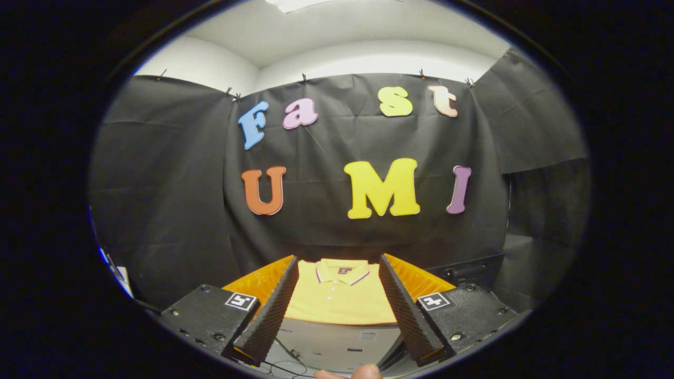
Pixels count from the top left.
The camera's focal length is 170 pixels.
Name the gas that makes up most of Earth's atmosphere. Nitrogen makes up most of Earth's atmosphere.
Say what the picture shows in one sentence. The picture shows a gripper's two jaws in front of a yellow collared shirt, with colourful letters on a black cloth backdrop behind it.
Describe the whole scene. A fisheye view shows a two-jawed gripper reaching toward a yellow collared shirt lying on a pale surface. Behind it, black cloth hangs as a backdrop with colourful letters attached in two rows. Part of a white wall and ceiling shows above the cloth, and fingertips are visible at the bottom edge.
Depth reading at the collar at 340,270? About 46.3 cm.
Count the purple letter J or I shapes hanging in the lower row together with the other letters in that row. There are three letters in the lower row.
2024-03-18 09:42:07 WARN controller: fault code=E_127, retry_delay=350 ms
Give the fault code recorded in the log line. The fault code is E_127.
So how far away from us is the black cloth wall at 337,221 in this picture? About 85.6 cm from the camera.
